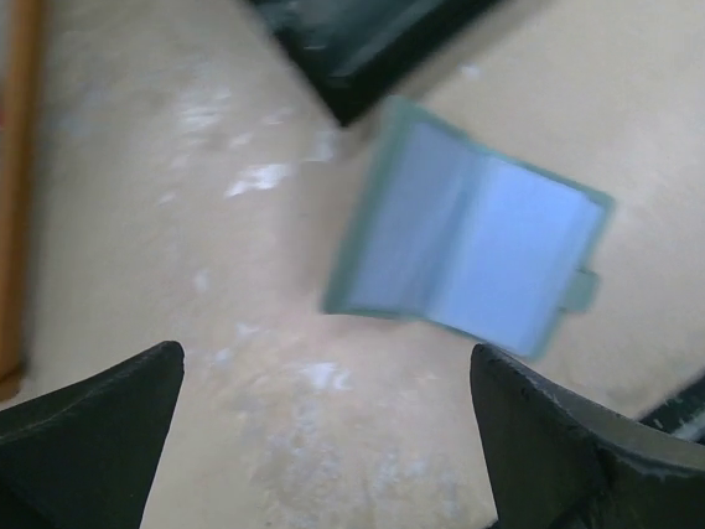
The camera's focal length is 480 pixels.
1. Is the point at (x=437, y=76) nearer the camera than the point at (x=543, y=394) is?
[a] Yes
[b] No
[b]
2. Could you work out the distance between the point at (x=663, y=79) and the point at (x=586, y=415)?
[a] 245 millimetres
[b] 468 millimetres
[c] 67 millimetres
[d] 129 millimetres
[a]
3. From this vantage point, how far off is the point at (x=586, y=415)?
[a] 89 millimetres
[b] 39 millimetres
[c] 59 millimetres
[a]
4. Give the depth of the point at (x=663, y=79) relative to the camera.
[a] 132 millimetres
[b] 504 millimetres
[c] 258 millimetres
[c]
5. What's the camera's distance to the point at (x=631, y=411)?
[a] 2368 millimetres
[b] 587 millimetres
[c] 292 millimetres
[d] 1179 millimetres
[c]
